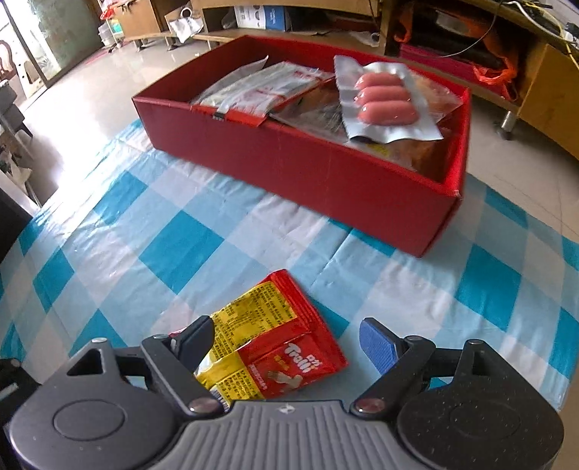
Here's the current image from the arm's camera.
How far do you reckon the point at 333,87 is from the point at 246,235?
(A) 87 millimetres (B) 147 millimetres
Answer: (B)
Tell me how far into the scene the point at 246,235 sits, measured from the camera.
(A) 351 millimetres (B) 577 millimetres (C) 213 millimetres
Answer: (C)
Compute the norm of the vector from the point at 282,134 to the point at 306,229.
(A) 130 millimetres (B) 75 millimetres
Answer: (B)
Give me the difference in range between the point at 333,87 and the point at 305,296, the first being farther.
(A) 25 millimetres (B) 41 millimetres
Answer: (B)
